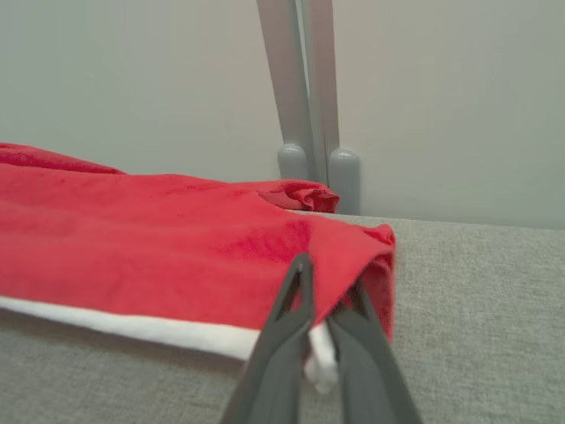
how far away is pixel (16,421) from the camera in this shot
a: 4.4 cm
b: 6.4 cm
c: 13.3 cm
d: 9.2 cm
c: 13.3 cm
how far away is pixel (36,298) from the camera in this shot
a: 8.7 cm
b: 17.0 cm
b: 17.0 cm
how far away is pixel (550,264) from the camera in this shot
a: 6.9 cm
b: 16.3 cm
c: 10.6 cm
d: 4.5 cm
b: 16.3 cm
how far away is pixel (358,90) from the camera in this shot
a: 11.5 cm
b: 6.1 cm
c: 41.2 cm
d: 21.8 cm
c: 41.2 cm
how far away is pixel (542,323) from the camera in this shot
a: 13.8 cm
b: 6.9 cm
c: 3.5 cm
a: 13.8 cm
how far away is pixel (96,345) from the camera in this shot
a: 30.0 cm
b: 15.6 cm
b: 15.6 cm
